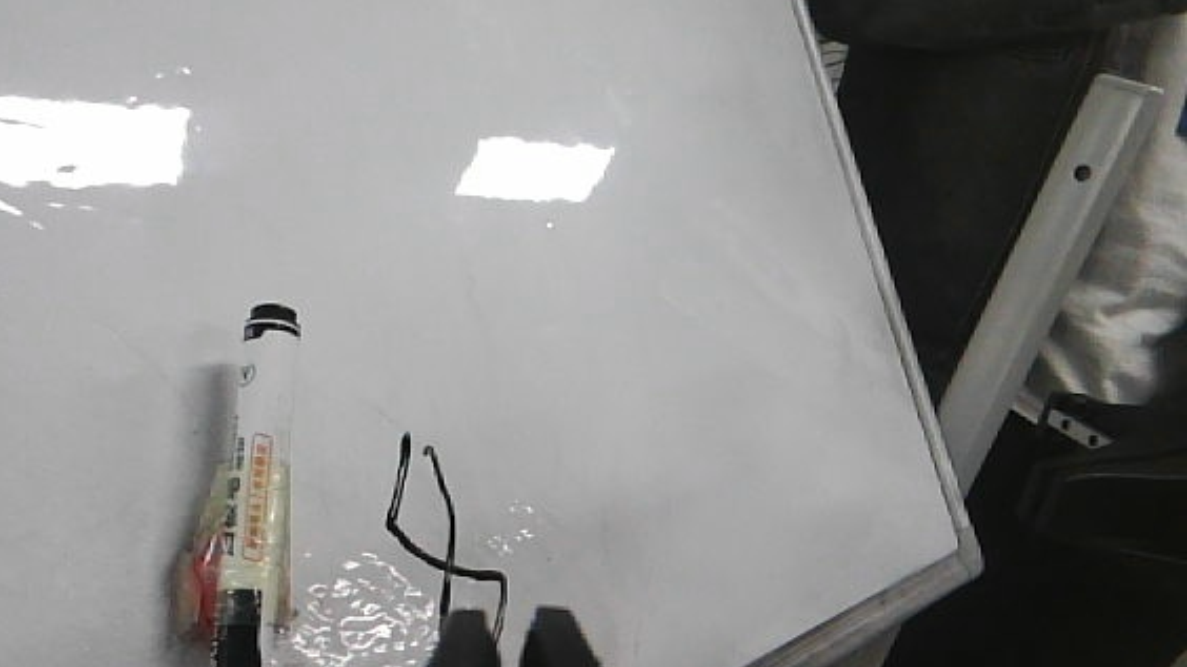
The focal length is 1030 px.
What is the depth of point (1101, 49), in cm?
65.6
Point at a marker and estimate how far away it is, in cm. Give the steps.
Position in the image: (249, 590)
Opposite edges: (217, 569), (286, 580)
Size in pixels = √((286 − 217)² + (580 − 569)²) = 70 px
True size ≈ 1.9 cm
Depth = focal length × true size / size in pixels = 1030 × 1.9 / 70 = 28.0 cm
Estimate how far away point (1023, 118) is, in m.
0.68
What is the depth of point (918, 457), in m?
0.66
